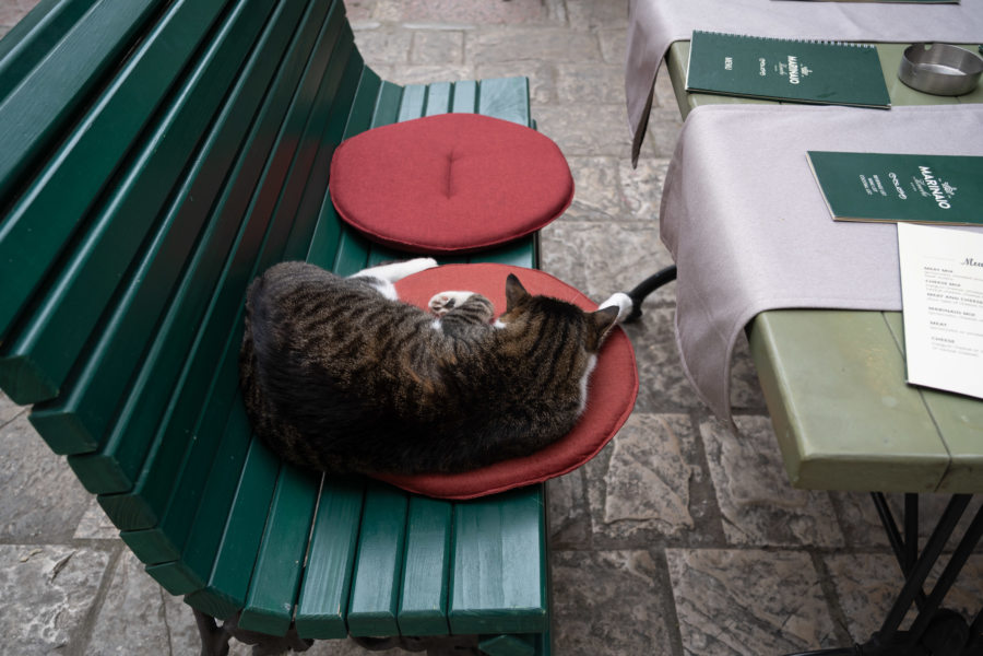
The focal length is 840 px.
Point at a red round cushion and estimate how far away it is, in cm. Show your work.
Position in the image: (601, 385)
Edge pixels: (492, 265), (557, 475)
Apparent size = √((557 - 492)² + (475 - 265)²) = 220 px
True size ≈ 29.5 cm
Distance = focal length · true size / apparent size = 840 · 29.5 / 220 = 112.6 cm
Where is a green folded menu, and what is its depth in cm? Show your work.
Position in the image: (786, 70)
Edge pixels: (690, 59), (883, 79)
Apparent size = √((883 - 690)² + (79 - 59)²) = 194 px
True size ≈ 27.5 cm
Distance = focal length · true size / apparent size = 840 · 27.5 / 194 = 119.1 cm
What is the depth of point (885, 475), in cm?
78.8
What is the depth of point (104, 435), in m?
0.777
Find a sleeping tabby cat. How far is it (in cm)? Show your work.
Position in the image: (410, 370)
Edge pixels: (239, 366), (587, 373)
Apparent size = √((587 - 239)² + (373 - 366)²) = 348 px
True size ≈ 43.5 cm
Distance = focal length · true size / apparent size = 840 · 43.5 / 348 = 105.0 cm
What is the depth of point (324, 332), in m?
1.056
